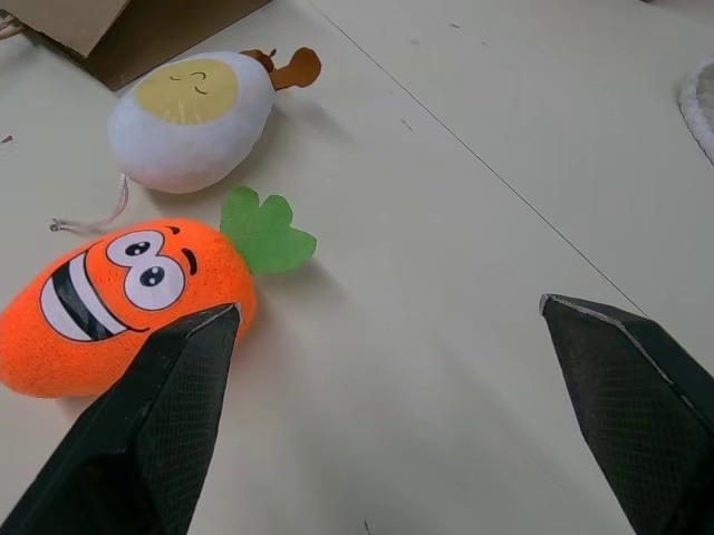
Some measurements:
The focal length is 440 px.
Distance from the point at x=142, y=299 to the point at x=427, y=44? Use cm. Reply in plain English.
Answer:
The point at x=427, y=44 and the point at x=142, y=299 sit about 27.8 cm from each other.
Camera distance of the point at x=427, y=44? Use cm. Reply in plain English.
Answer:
The point at x=427, y=44 has a depth from the camera of 32.6 cm.
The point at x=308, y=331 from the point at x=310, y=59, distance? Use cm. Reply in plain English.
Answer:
The distance separating the point at x=308, y=331 and the point at x=310, y=59 is roughly 16.4 cm.
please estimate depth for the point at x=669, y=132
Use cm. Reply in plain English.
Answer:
The scene depth at the point at x=669, y=132 is 31.3 cm.
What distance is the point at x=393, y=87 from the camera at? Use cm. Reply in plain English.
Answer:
Looking through the camera, the point at x=393, y=87 is about 29.8 cm away.
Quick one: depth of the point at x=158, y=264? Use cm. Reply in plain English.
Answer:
The camera's distance to the point at x=158, y=264 comes out to 16.7 cm.
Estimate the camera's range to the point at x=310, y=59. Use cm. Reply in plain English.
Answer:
In this image, the depth of the point at x=310, y=59 is roughly 26.2 cm.
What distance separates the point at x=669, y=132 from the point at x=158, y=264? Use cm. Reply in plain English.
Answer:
From the point at x=669, y=132 to the point at x=158, y=264 it is 34.9 cm.
